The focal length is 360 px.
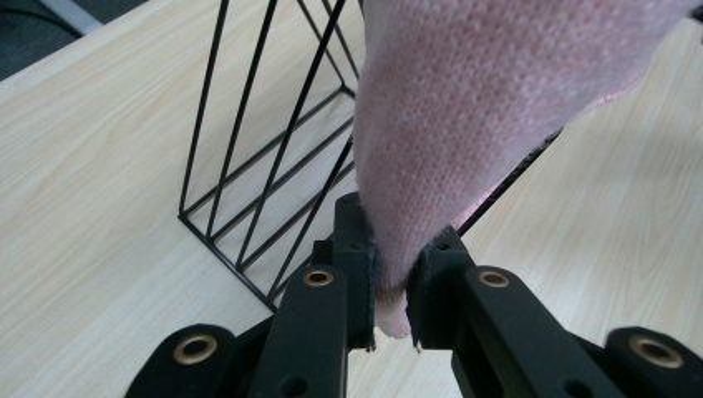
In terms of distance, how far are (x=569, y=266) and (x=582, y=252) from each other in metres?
0.020

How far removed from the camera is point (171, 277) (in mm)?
261

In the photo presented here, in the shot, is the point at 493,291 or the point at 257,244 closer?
the point at 493,291

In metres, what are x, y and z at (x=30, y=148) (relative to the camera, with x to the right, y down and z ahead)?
(-0.263, -0.042, 0.293)

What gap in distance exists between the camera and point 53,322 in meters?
0.241

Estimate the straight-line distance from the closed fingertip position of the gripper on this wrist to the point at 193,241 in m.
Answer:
0.209

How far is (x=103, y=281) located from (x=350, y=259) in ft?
0.835

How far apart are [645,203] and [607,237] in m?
0.063

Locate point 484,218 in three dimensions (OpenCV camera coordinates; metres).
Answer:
(0.115, 0.016, 0.311)

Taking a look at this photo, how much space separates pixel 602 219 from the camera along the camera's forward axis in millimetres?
325

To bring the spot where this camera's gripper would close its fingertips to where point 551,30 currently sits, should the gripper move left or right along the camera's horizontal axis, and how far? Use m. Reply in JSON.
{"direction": "right", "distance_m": 0.018}

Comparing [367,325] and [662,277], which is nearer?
[367,325]

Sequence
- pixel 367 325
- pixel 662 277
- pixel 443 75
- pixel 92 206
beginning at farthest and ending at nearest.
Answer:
pixel 662 277
pixel 92 206
pixel 367 325
pixel 443 75

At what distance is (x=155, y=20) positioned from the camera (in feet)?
1.200

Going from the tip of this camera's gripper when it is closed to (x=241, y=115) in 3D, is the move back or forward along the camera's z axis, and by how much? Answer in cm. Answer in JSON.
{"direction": "forward", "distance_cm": 8.4}

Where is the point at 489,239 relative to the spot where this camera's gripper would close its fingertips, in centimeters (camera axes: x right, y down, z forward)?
(10.7, 2.7, 19.0)

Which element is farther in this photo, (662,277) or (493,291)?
(662,277)

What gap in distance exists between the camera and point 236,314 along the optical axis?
0.838 ft

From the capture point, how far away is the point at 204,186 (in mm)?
295

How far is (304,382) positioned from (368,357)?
0.735ft

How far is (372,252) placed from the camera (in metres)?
0.083

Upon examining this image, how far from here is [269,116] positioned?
0.331 metres

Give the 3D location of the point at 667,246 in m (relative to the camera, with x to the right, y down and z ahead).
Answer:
(0.284, 0.042, 0.321)

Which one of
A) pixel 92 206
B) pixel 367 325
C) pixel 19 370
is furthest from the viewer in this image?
pixel 92 206

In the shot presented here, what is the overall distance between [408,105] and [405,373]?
9.26 inches

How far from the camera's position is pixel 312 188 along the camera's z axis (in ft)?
1.000

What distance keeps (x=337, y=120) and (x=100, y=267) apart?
22.4 cm
